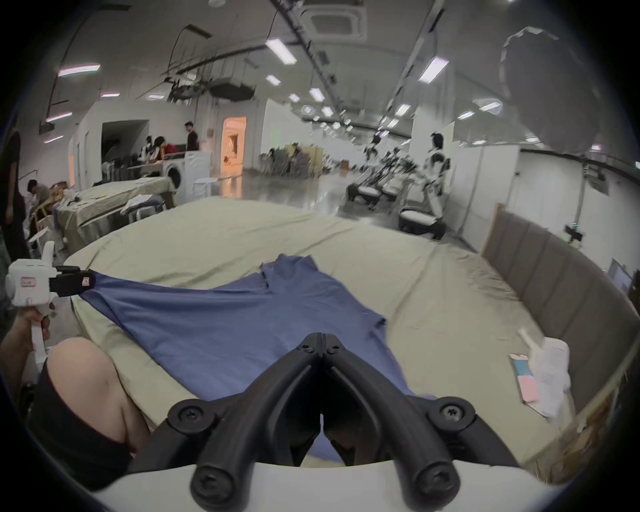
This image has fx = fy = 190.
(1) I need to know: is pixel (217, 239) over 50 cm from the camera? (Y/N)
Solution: Y
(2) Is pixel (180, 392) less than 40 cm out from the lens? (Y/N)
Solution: Y
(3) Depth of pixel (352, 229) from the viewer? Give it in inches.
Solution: Roughly 37.8 in.
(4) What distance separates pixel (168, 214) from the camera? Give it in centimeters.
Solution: That's 84.1 cm.
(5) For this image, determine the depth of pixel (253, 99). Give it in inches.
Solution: It's roughly 214.3 in from the lens.
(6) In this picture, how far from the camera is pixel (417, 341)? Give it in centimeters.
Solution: It's roughly 36.2 cm from the lens.
